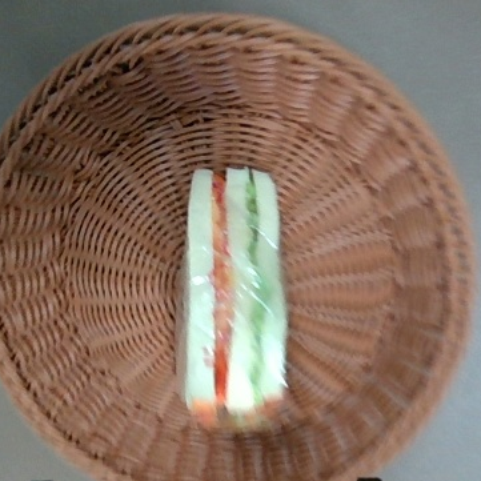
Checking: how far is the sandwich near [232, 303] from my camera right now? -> 25.2 cm
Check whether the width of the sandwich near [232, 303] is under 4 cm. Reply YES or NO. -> NO
